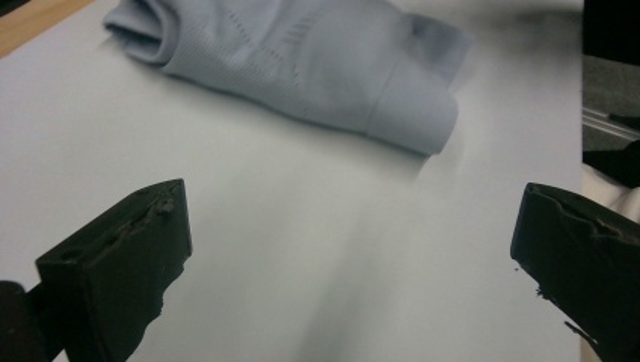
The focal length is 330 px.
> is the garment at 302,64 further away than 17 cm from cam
yes
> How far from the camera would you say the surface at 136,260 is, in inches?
2.6 in
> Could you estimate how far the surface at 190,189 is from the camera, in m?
0.236 m
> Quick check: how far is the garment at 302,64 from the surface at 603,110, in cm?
137.2 cm
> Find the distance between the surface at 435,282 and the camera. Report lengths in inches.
8.1 in
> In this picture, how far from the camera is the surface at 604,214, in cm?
6.9 cm
